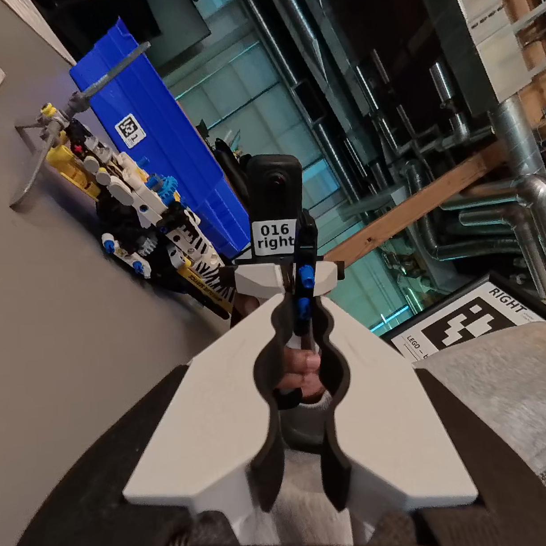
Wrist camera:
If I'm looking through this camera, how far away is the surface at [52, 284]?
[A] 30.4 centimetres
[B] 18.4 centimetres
[B]
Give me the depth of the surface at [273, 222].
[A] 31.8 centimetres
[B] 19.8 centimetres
[A]
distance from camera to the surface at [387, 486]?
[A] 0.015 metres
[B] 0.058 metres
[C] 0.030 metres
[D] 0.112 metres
[B]
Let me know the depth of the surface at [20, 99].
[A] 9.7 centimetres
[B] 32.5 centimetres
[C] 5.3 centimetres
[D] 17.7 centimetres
[B]
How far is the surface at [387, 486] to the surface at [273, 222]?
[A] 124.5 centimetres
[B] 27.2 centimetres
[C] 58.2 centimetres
[B]
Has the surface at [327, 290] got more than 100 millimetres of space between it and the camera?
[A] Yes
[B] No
[A]
